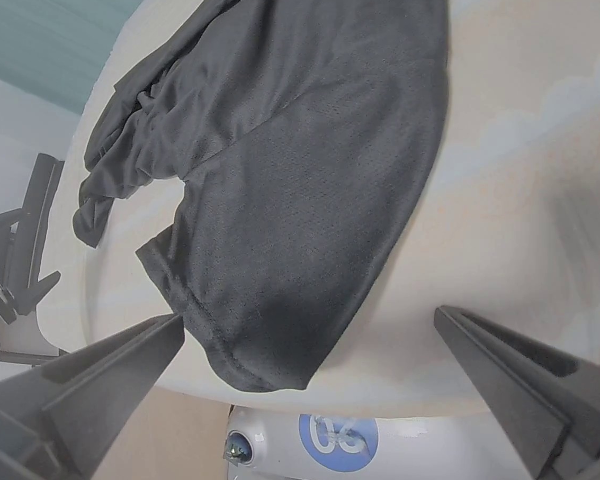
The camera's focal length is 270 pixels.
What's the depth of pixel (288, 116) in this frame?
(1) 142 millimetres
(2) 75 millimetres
1
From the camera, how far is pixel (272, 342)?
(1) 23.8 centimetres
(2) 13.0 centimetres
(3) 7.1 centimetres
2
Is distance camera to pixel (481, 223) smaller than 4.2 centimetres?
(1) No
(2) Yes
1
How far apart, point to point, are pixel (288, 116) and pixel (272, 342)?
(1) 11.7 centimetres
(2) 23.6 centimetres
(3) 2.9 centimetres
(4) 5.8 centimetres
1
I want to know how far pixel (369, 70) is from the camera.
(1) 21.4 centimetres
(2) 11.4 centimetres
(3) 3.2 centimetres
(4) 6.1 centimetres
2
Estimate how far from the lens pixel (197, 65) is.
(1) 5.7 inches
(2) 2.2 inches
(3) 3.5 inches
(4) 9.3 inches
4
